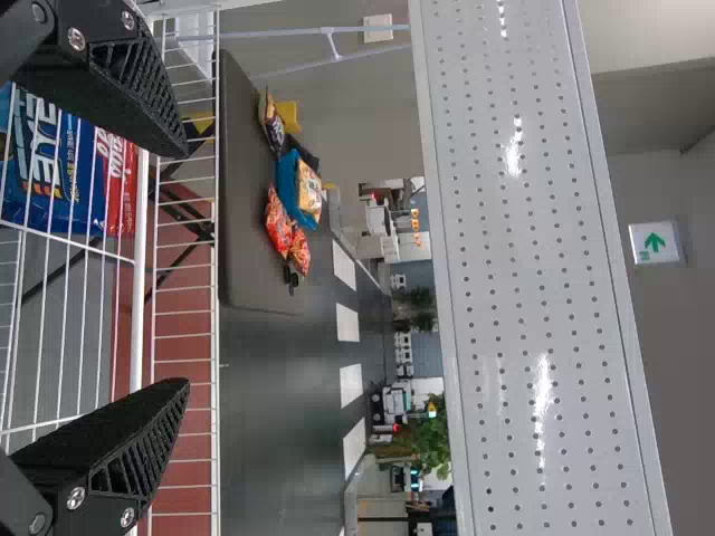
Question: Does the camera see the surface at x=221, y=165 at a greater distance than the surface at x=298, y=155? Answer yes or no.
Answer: No.

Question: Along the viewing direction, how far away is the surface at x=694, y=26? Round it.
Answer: Close to 5 ft.

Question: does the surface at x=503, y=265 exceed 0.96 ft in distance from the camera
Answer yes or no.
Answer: Yes.

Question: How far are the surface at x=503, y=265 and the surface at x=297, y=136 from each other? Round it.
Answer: Around 6 ft.

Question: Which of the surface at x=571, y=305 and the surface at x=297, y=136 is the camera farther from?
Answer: The surface at x=297, y=136 is the more distant one.

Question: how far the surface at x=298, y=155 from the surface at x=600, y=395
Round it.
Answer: Around 5 ft.

